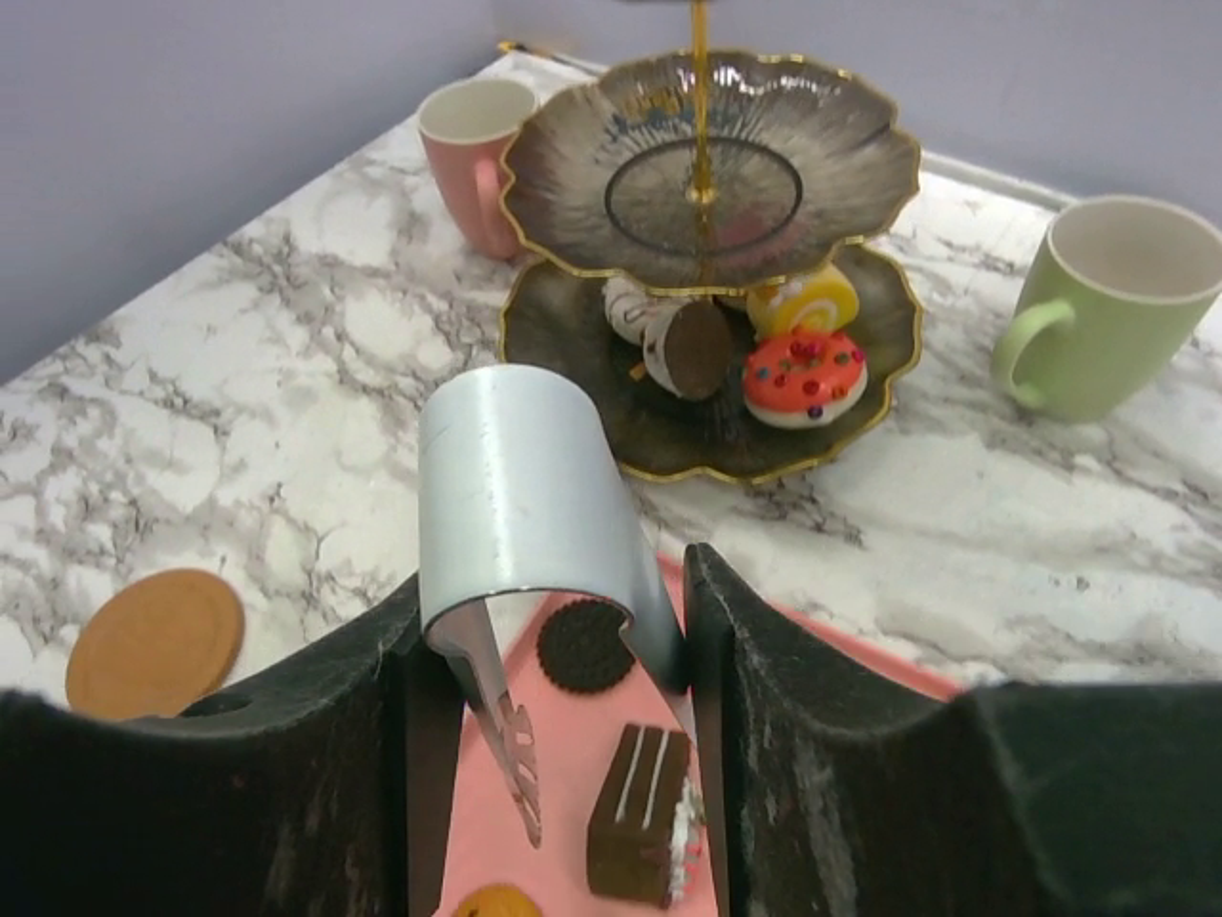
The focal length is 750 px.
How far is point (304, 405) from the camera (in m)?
0.49
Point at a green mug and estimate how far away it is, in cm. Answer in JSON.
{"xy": [1083, 304], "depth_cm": 35.3}
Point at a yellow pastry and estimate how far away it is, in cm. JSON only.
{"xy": [816, 300], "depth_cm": 43.8}
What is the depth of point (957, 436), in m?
0.43
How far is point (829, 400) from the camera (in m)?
0.40
